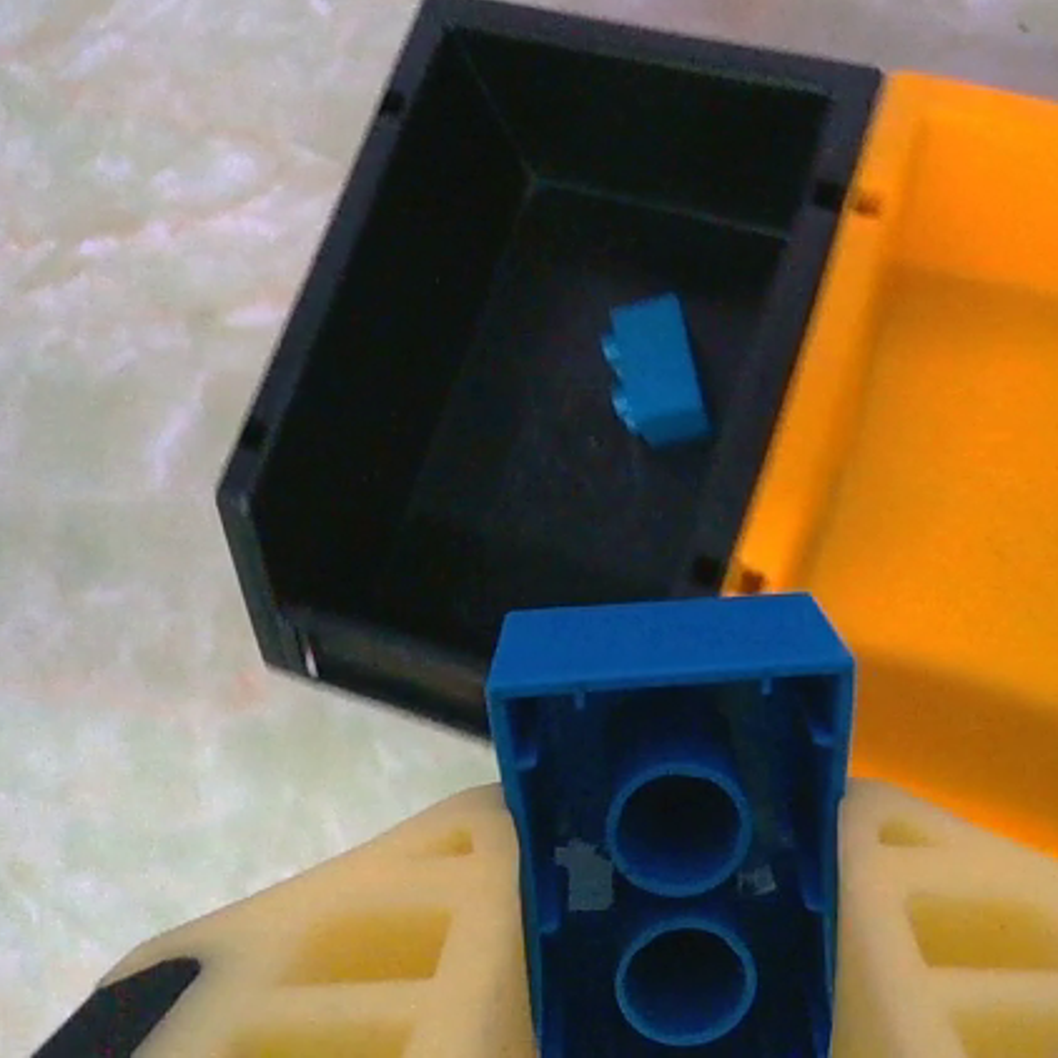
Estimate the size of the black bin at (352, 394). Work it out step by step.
True span ≈ 18.2 cm
Edge pixels: (411, 711), (639, 28)
Span in the image = √((639 − 411)² + (711 − 28)²) = 720 px
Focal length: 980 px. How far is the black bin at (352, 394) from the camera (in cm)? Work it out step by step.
Distance = focal length × true span ÷ span in the image = 980 × 18.2 ÷ 720 = 24.8 cm
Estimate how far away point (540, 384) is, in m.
0.302
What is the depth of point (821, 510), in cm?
25.7
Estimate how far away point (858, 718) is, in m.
0.262
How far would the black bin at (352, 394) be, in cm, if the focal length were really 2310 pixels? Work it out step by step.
Distance = focal length × true span ÷ span in the image = 2310 × 18.2 ÷ 720 = 58.4 cm
